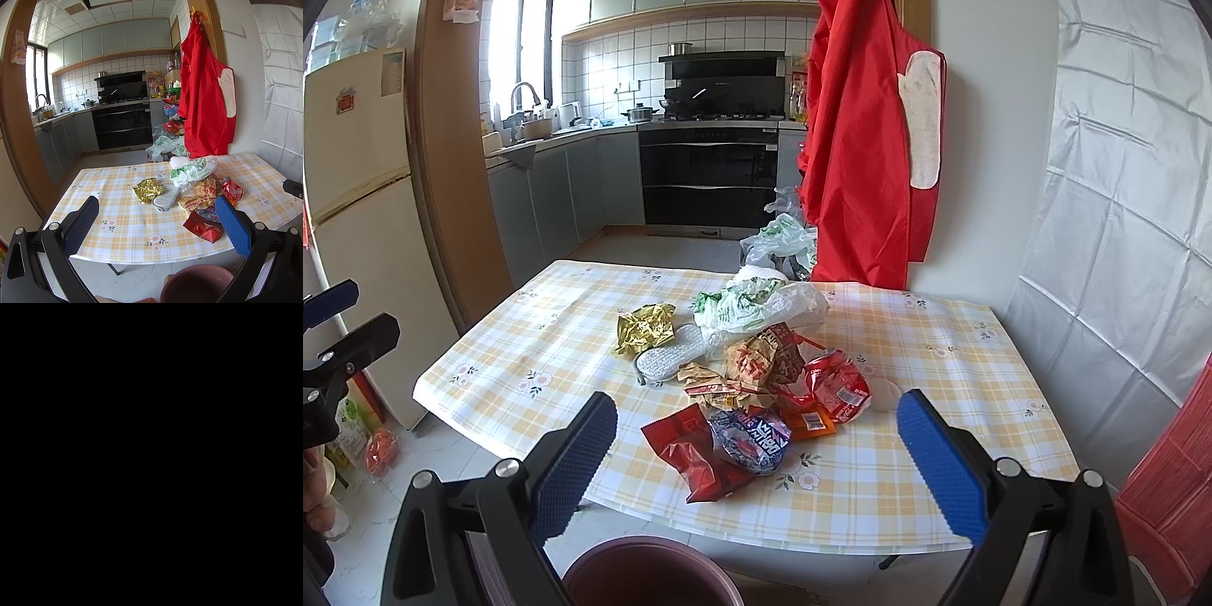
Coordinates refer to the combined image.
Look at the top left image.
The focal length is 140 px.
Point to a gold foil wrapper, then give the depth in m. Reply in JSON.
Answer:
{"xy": [147, 190], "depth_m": 0.599}

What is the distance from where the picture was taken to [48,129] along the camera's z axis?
1.301 m

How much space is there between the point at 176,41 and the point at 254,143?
5.890 ft

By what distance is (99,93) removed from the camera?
2263 millimetres

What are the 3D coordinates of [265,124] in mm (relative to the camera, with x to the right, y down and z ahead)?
(803, -198, 762)

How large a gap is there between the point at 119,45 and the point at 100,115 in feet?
4.024

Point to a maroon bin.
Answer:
(197, 286)

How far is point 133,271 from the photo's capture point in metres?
0.640

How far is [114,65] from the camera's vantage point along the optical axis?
2245mm

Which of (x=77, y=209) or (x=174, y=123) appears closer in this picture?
(x=77, y=209)

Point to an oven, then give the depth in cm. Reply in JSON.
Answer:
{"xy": [123, 127], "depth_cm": 217.9}

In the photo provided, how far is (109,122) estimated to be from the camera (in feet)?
6.996

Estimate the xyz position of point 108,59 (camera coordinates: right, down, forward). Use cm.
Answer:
(-77.8, -164.9, 211.8)

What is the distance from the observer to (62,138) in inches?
64.99

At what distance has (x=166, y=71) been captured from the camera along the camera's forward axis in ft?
7.646

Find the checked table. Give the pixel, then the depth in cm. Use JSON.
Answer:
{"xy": [121, 233], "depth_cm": 42.2}

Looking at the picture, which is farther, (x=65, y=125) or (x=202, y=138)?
(x=65, y=125)

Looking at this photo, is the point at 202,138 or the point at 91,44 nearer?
the point at 202,138

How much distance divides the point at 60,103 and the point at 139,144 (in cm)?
172.4

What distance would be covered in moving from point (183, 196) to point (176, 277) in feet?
1.103

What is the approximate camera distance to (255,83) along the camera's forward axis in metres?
0.667

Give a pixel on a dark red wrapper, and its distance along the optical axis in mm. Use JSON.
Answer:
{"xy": [204, 227], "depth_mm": 368}

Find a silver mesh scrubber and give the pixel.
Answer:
(167, 197)
